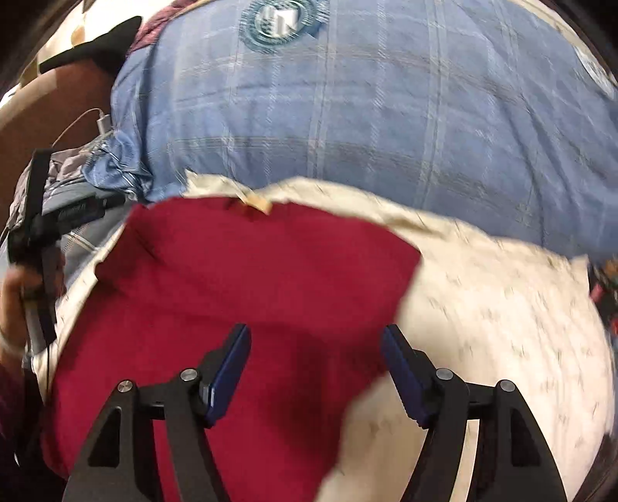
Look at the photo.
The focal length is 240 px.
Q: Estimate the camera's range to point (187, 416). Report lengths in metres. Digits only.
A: 0.053
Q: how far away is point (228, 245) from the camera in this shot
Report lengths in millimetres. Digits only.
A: 249
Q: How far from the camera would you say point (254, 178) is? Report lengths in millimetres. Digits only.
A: 364
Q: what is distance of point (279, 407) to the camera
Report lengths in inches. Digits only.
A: 5.8
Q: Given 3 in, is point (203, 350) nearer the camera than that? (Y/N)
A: N
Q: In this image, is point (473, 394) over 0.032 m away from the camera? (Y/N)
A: Y
